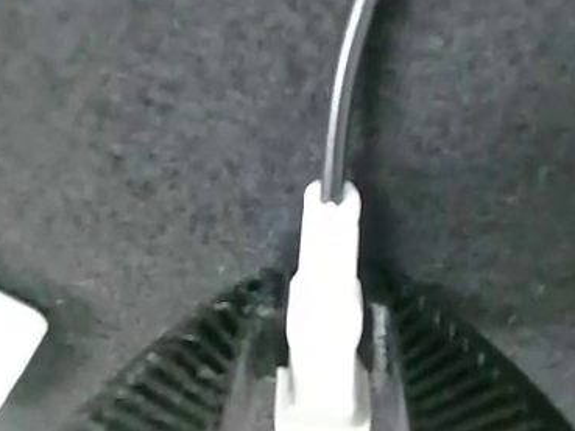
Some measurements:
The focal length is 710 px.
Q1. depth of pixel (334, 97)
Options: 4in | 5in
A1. 4in

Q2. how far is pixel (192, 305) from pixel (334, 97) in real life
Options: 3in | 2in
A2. 2in

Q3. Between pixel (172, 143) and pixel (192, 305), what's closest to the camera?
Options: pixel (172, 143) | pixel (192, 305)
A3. pixel (172, 143)

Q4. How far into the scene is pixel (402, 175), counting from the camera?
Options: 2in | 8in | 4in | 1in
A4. 4in

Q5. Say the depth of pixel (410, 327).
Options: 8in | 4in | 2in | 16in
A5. 4in

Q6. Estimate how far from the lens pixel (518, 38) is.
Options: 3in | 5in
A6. 3in

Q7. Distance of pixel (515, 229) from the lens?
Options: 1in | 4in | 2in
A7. 4in

